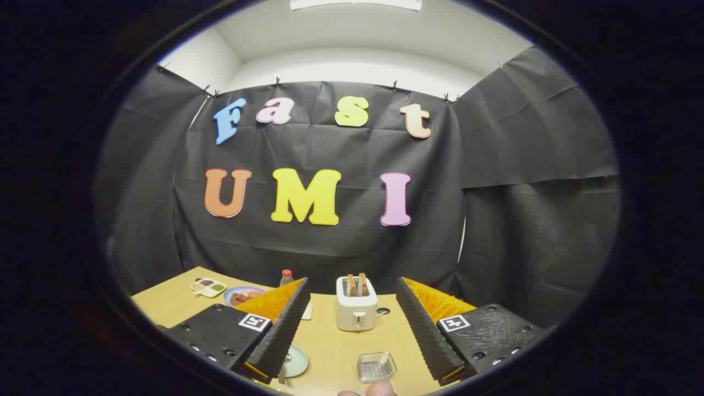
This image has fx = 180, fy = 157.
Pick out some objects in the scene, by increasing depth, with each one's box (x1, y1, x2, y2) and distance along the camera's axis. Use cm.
1. white toaster: [336, 277, 378, 331], 41.4 cm
2. orange letter U: [205, 169, 251, 218], 78.2 cm
3. blue letter F: [213, 98, 246, 145], 80.1 cm
4. yellow letter M: [271, 168, 341, 226], 87.2 cm
5. purple letter I: [380, 173, 411, 226], 88.6 cm

